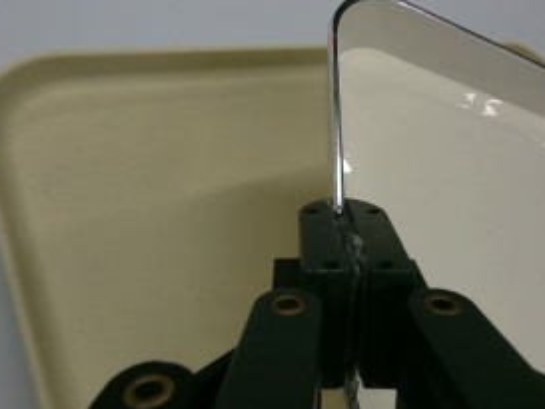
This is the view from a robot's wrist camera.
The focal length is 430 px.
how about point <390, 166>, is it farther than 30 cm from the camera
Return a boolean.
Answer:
false
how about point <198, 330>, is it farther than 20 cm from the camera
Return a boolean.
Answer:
false
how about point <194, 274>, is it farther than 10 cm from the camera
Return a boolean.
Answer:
true
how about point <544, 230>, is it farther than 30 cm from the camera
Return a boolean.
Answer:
false
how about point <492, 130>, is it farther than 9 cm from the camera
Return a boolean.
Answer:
true
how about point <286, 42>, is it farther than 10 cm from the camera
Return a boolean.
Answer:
true
